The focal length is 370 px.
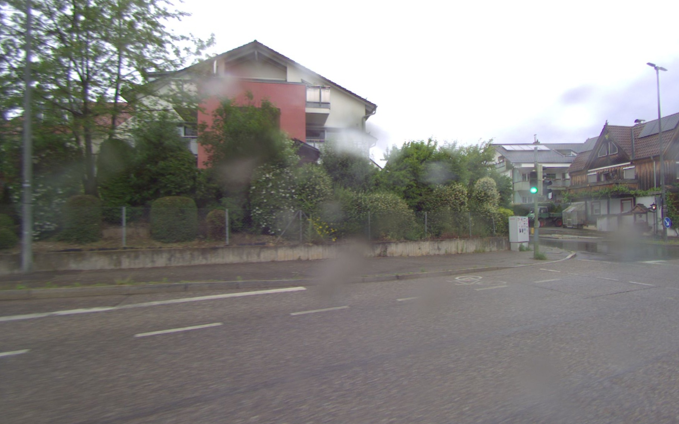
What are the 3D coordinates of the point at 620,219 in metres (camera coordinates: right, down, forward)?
(24.97, 0.68, 32.46)

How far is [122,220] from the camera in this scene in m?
9.55

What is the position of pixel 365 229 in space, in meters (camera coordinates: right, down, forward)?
(0.93, 0.59, 12.87)

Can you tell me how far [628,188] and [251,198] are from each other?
3266 cm

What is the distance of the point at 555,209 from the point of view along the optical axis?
39.9m

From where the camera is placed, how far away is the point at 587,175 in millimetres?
36182

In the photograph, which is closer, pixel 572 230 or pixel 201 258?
pixel 201 258

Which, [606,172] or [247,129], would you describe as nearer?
[247,129]

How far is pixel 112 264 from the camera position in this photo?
28.9ft

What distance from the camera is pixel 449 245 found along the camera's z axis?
1429 centimetres

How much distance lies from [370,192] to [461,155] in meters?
7.47

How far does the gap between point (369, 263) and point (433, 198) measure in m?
5.53

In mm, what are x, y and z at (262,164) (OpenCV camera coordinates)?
(-2292, -1355, 11002)

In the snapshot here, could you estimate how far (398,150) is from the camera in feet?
48.3

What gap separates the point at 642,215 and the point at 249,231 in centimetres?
3345

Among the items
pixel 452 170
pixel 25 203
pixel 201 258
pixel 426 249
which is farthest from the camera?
pixel 452 170

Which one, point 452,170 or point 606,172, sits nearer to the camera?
point 452,170

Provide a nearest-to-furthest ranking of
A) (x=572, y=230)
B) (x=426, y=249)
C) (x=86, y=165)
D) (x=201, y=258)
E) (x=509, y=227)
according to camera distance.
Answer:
(x=201, y=258), (x=86, y=165), (x=426, y=249), (x=509, y=227), (x=572, y=230)

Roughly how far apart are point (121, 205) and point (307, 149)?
21.3 ft

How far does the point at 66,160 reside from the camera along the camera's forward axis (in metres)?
9.11

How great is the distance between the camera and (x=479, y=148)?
18.6 metres

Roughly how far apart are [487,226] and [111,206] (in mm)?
13963

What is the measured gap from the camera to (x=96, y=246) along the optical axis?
347 inches
